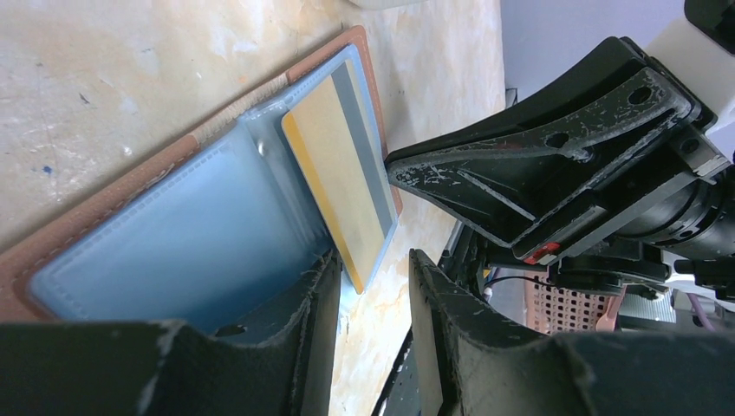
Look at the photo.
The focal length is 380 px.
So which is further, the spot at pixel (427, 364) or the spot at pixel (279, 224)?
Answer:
The farther one is the spot at pixel (279, 224).
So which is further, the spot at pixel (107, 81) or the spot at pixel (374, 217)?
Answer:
The farther one is the spot at pixel (374, 217).
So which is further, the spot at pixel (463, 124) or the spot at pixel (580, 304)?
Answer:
The farther one is the spot at pixel (580, 304).
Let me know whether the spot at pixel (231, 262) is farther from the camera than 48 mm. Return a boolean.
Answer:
true
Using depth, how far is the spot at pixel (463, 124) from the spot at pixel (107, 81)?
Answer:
Roughly 299 mm.
